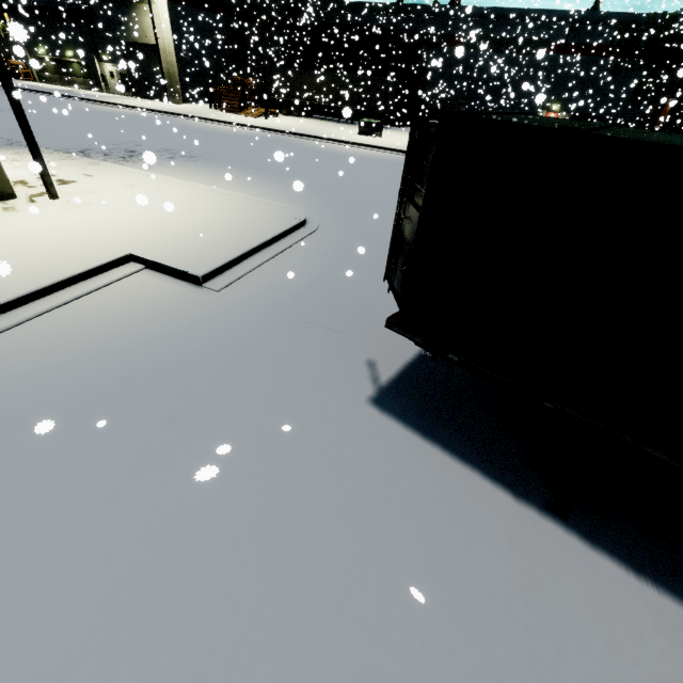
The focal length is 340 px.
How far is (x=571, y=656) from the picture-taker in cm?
294

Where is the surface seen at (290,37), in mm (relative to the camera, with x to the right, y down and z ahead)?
(-6791, -40675, 45750)

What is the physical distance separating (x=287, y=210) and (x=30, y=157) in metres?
11.2

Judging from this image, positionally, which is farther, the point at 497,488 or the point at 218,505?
the point at 497,488

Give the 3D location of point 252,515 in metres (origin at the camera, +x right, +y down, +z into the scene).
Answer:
(-0.95, 1.86, 3.63)

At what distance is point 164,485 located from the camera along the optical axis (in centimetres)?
382

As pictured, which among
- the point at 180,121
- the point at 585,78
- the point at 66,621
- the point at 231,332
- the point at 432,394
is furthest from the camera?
the point at 585,78

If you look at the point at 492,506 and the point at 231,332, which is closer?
the point at 492,506

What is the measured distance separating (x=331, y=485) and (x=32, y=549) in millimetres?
2921

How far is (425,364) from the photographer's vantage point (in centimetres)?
586

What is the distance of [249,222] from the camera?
979 cm

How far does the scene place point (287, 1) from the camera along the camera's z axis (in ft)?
140

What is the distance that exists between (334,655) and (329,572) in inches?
23.6

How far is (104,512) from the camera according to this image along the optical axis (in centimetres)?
353

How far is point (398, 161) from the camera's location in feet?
68.3

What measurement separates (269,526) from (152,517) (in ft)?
4.00

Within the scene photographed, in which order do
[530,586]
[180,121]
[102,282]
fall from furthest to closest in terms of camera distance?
1. [180,121]
2. [102,282]
3. [530,586]

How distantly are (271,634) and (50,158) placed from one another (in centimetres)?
1806

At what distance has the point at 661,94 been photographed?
117 feet

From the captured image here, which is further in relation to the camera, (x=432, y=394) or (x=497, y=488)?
(x=432, y=394)

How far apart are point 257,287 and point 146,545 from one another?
520 centimetres

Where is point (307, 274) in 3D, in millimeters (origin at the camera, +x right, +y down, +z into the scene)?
(-799, -1585, 8117)

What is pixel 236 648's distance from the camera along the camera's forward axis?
9.18 ft
